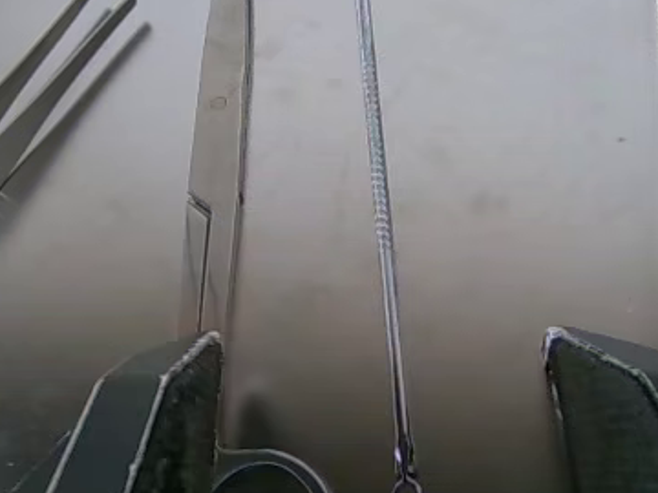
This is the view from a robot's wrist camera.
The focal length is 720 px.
Checking: how far is the thin probe at [379, 201] from my camera right now? Measure in millimeters. Leave out the unit.

121

Tell me the distance between the camera and point [362, 470]. Measure in millimeters. Leave out the unit.

96

Of point [616, 53] and point [22, 44], which is a longer way from the camera?

point [22, 44]

Depth to point [119, 218], please. Measure in millimeters. Leave out the unit.

121

Next, the distance between point [22, 44] and the thin probe at [379, 201]. Measure in millimeters. Leave out the unit.

85

So how far away from us is point [242, 314] in this picture? Measure in millimeters. Leave out the unit.

114

If I'm looking through this camera, how far away is point [441, 221]? Measure in millimeters. Leave out the unit.

117

